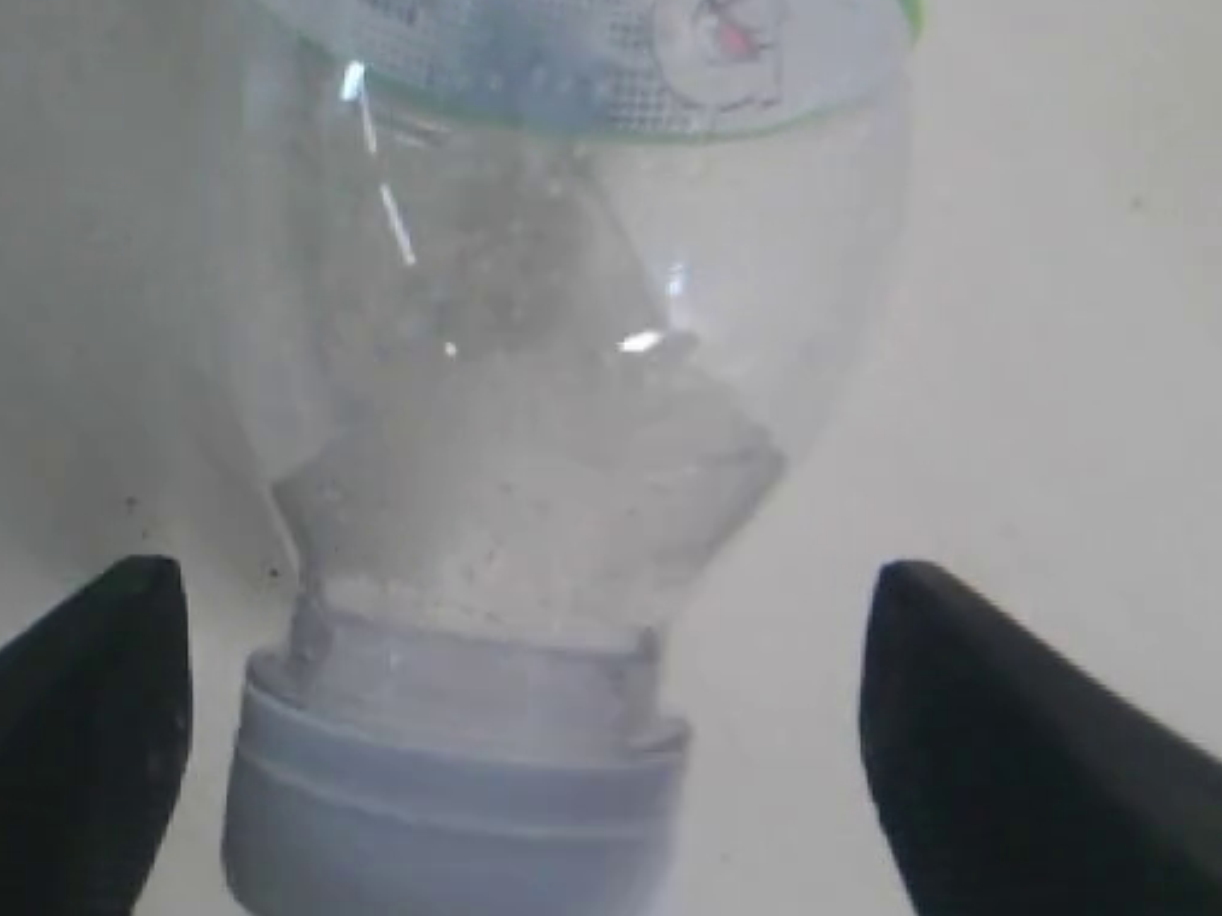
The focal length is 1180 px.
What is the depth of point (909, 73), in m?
0.17
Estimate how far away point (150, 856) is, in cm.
10.8
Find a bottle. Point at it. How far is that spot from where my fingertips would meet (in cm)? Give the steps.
Where the fingertips would meet: at (518, 630), depth ~ 12.0 cm
Bottle: at (697, 174), depth ~ 16.1 cm
Forward = object depth - fingertip depth = 16.1 - 12.0 = 4.1 cm
Right of the fingertips ~ 2.4 cm
Down from the fingertips ~ -5.1 cm
Straight-line distance = sqrt(forward**2 + right**2 + down**2) = sqrt(4.1**2 + 2.4**2 + (-5.1)**2) = 7.0 cm
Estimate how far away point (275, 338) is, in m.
0.15
